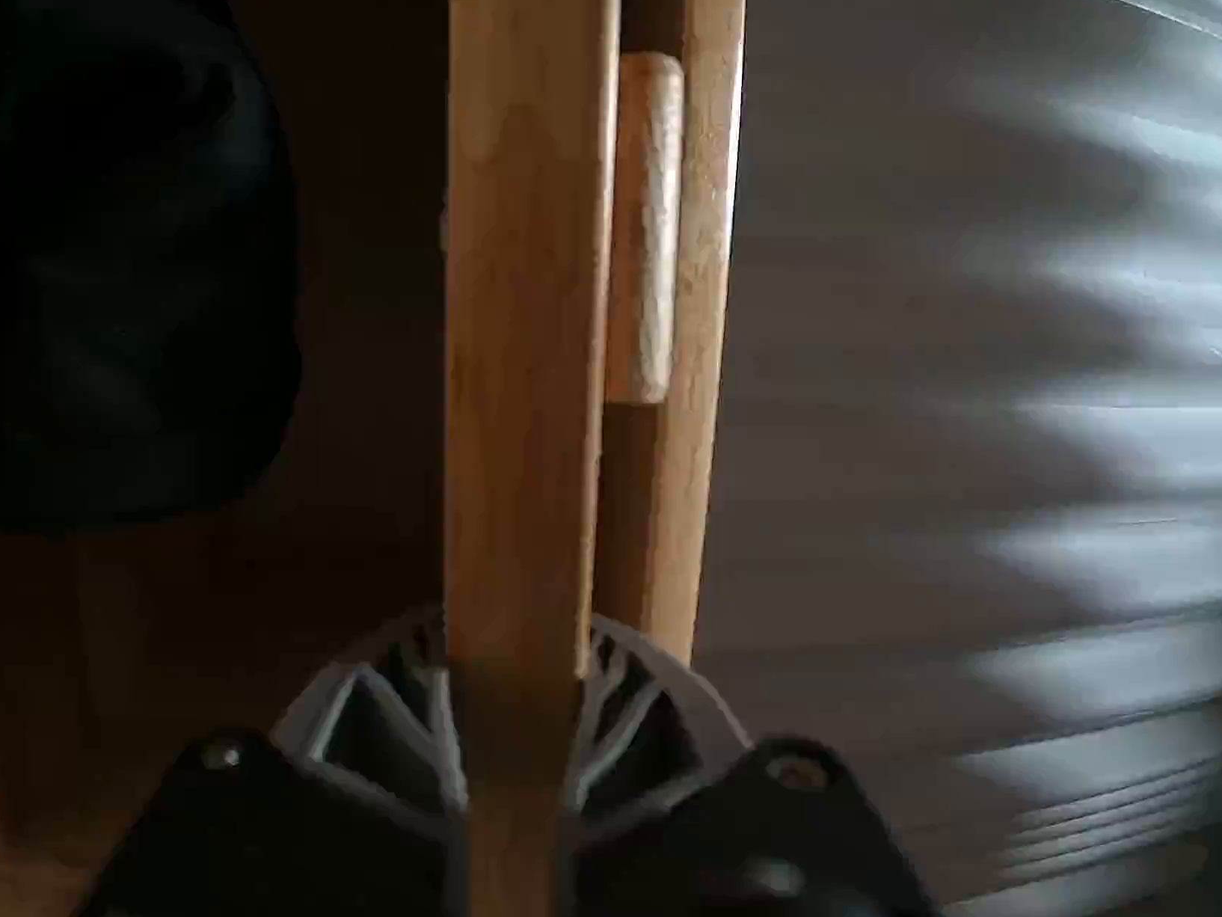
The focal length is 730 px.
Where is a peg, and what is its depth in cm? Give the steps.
Position in the image: (645, 225)
Endpoints: (636, 406), (653, 52)
Size in pixels = √((653 − 636)² + (406 − 52)²) = 354 px
Real size ≈ 6.0 cm
Distance = focal length × real size ÷ size in pixels = 730 × 6.0 ÷ 354 = 12.4 cm
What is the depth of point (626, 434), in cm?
16.3
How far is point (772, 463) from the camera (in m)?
1.091
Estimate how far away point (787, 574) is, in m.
1.121
